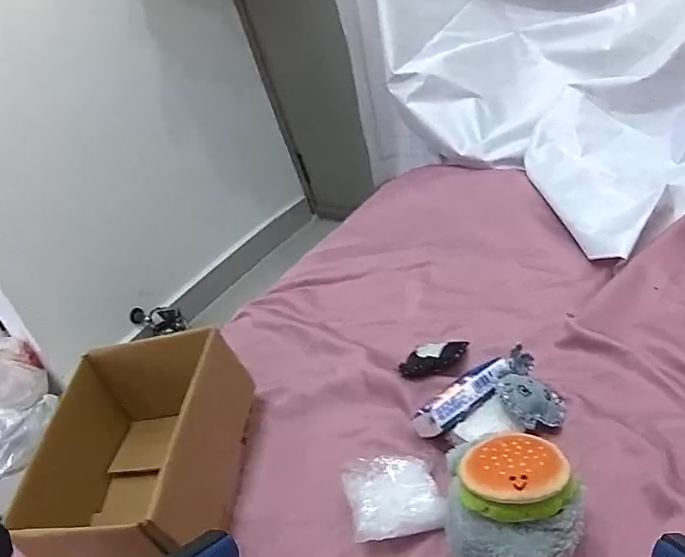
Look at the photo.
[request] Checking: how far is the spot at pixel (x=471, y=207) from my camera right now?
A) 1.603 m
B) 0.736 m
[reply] B)
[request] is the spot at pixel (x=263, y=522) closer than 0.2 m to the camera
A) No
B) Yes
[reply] A)
